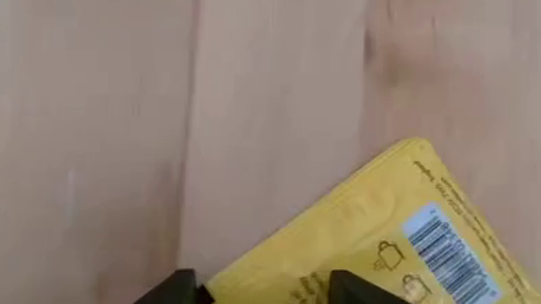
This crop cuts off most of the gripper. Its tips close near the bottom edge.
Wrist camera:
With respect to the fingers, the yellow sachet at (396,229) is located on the right.
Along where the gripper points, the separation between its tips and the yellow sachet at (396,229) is 0.6 cm.
